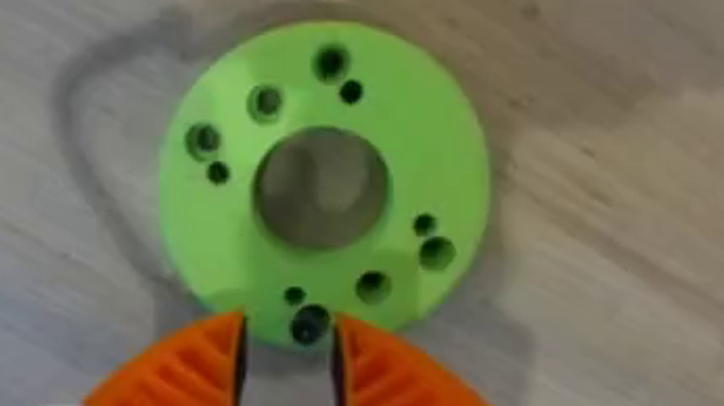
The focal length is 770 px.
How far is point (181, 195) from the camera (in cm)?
20.8
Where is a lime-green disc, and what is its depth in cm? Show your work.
Pixel: (323, 88)
Edge pixels: (160, 183), (488, 183)
Apparent size = 488 − 160 = 328 px
Actual size ≈ 8.8 cm
Distance from the camera = focal length × actual size / apparent size = 770 × 8.8 / 328 = 20.7 cm
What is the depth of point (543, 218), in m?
0.225
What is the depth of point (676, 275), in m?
0.229
